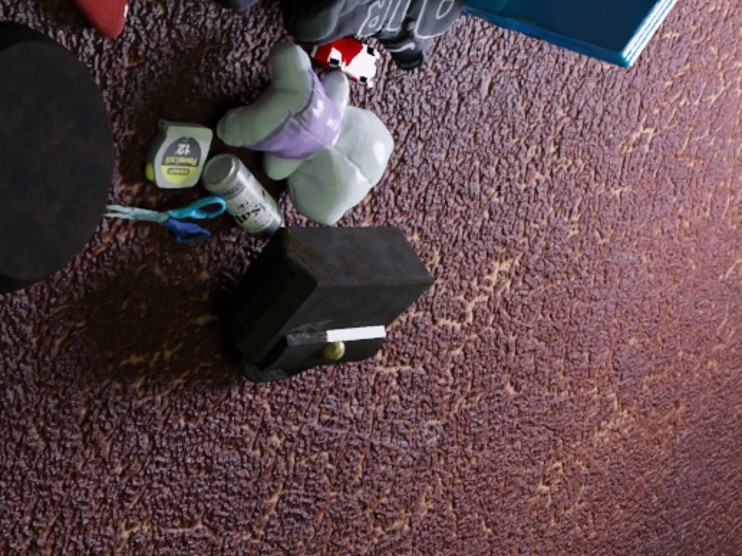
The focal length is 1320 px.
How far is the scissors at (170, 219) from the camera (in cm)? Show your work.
Edge pixels: (104, 216), (226, 206)
True size across the view ~ 11.9 cm
Size in the image = sqrt((226 - 104)**2 + (216 - 206)**2) = 122 px
Distance from the camera = focal length * true size / size in the image = 1320 * 11.9 / 122 = 128.8 cm
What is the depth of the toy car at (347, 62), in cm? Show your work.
Edge pixels: (313, 49), (376, 76)
True size across the view ~ 7.0 cm
Size in the image = sqrt((376 - 313)**2 + (76 - 49)**2) = 69 px
Distance from the camera = focal length * true size / size in the image = 1320 * 7.0 / 69 = 133.9 cm
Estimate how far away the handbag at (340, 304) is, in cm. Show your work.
Edge pixels: (234, 289), (427, 289)
True size across the view ~ 20.4 cm
Size in the image = 427 - 234 = 193 px
Distance from the camera = focal length * true size / size in the image = 1320 * 20.4 / 193 = 139.5 cm
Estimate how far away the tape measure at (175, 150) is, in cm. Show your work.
Edge pixels: (146, 153), (209, 153)
True size across the view ~ 6.0 cm
Size in the image = 209 - 146 = 63 px
Distance from the camera = focal length * true size / size in the image = 1320 * 6.0 / 63 = 125.7 cm
